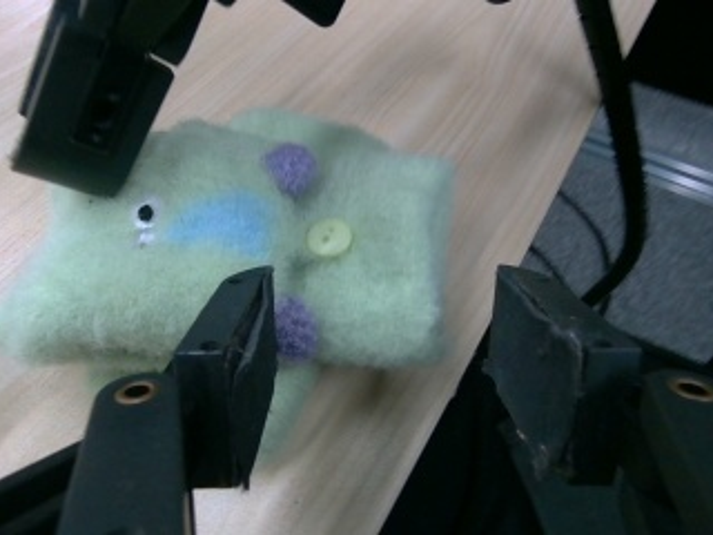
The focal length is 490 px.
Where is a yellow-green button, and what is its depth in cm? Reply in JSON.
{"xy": [328, 232], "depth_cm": 13.2}
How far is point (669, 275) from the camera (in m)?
0.865
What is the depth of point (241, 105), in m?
0.204
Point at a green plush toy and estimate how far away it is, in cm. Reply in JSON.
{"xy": [284, 192], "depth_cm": 12.9}
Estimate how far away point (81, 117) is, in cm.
10.8
